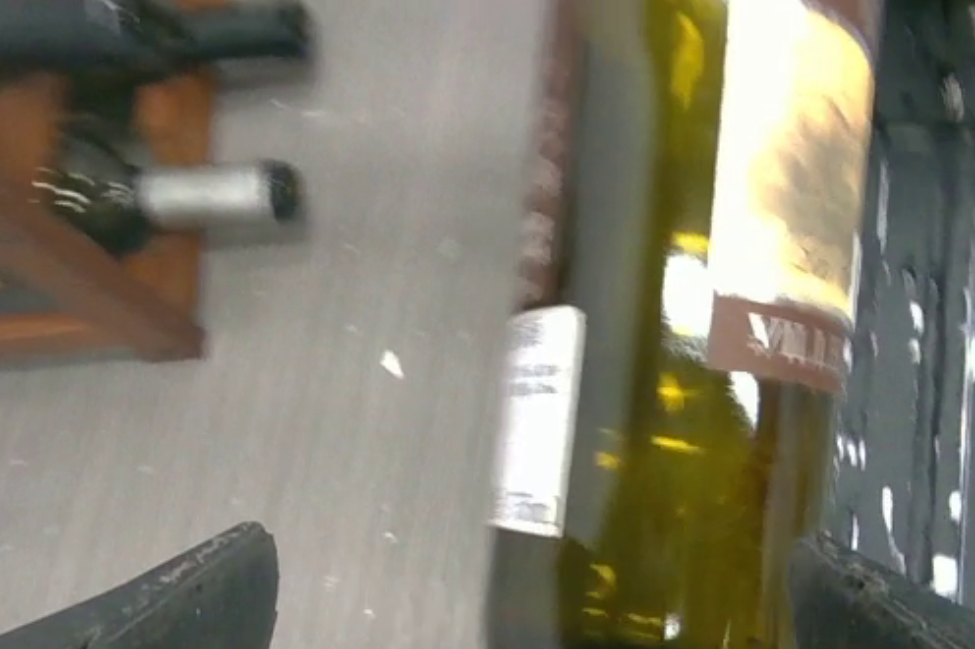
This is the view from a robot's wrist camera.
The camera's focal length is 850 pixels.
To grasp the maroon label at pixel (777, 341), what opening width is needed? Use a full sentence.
Measured across, the maroon label at pixel (777, 341) comes to 0.6 inches.
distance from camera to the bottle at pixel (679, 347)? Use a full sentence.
In camera coordinates, the bottle at pixel (679, 347) has a depth of 6.3 inches.
